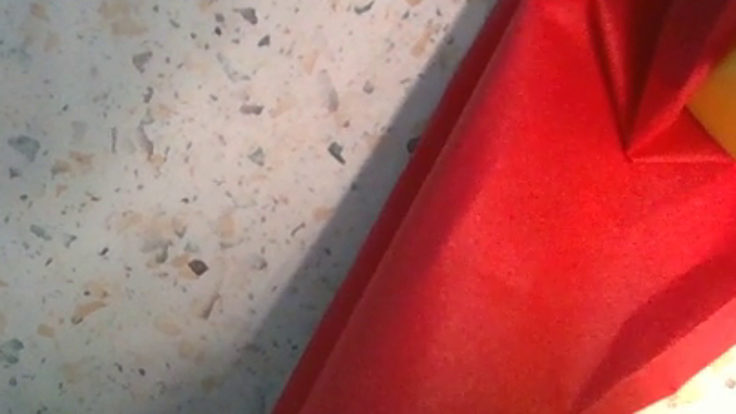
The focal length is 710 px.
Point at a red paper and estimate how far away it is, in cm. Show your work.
Position in the image: (570, 248)
Endpoints: (409, 169), (731, 344)
Size in the image = sqrt((731 - 409)**2 + (344 - 169)**2) = 366 px
True size ~ 4.1 cm
Depth = focal length * true size / size in the image = 710 * 4.1 / 366 = 8.0 cm
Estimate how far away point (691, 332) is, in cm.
7.9
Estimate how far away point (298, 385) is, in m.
0.085
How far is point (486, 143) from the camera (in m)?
0.074
